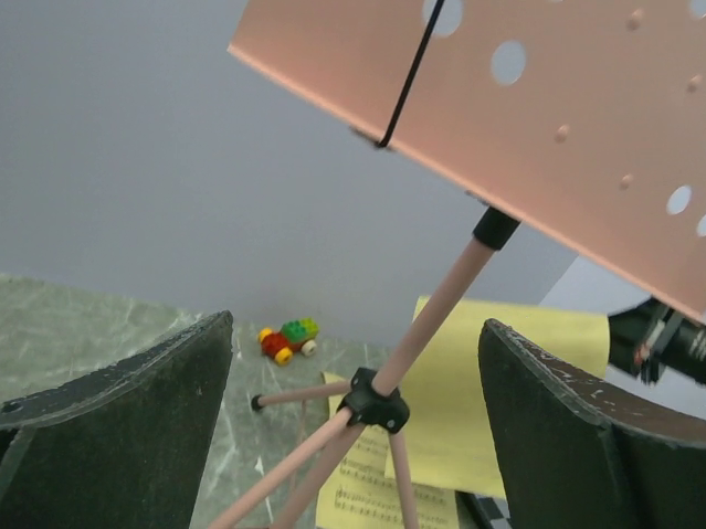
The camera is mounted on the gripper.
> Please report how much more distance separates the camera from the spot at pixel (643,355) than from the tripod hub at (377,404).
Approx. 7.2cm.
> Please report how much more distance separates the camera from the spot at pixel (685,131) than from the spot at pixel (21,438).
Approx. 21.8cm.
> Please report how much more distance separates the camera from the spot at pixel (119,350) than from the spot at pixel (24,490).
Approx. 57.7cm.
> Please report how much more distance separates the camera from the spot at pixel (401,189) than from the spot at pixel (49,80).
Approx. 22.5cm.
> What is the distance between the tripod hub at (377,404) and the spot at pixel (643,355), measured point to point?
Approx. 27.8cm.
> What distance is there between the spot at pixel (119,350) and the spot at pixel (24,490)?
Approx. 64.1cm.
